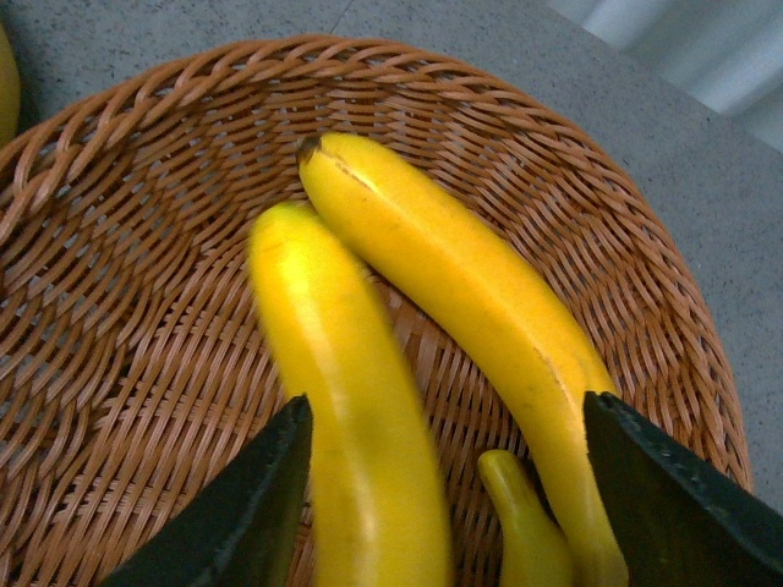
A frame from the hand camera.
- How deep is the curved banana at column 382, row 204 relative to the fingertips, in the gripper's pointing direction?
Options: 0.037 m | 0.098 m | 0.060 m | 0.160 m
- 0.098 m
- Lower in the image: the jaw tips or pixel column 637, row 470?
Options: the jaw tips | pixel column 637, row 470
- pixel column 637, row 470
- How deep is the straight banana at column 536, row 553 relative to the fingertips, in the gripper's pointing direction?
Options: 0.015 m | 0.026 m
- 0.026 m
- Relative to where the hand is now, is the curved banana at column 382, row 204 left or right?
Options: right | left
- left
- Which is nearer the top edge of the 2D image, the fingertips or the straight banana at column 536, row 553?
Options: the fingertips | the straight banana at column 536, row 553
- the fingertips
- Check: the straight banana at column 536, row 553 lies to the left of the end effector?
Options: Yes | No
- No
